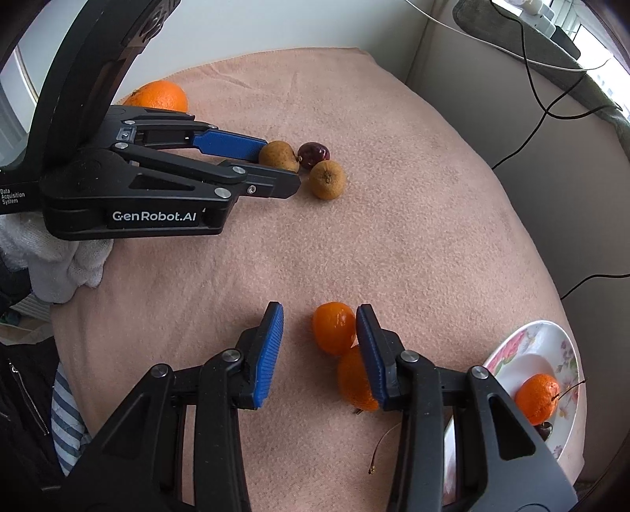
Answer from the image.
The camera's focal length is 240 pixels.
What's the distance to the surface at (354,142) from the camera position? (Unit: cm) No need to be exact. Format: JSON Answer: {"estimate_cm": 19}
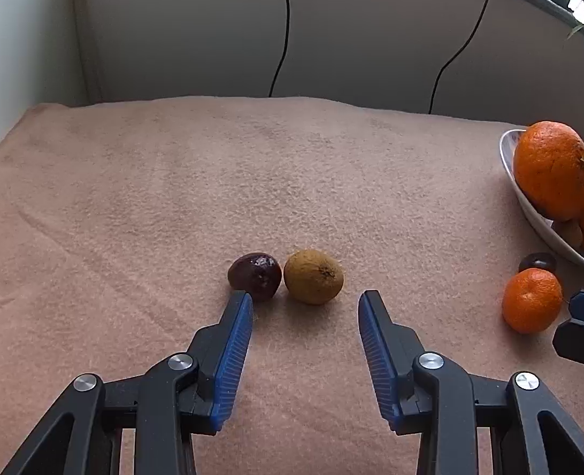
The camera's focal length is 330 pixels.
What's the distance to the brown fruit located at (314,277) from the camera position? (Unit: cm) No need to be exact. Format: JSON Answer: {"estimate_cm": 14}
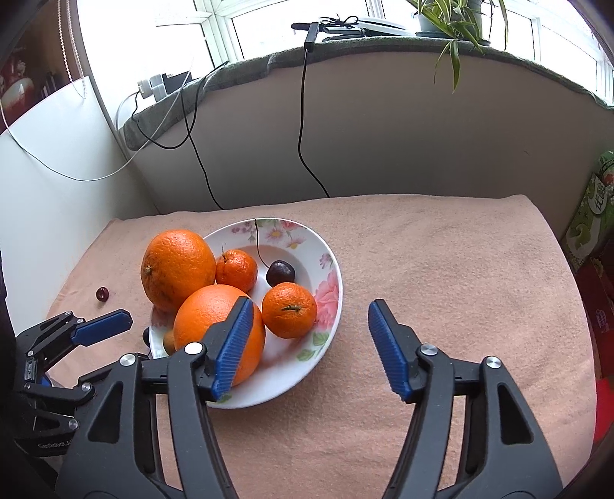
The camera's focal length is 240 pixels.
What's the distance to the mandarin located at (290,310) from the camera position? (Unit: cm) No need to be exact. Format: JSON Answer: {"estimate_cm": 14}
